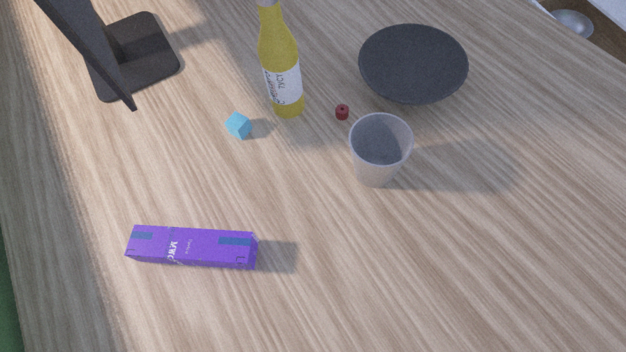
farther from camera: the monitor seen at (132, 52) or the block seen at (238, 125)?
the monitor
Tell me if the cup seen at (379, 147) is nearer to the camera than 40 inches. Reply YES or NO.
YES
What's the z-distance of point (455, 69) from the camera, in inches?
23.5 inches
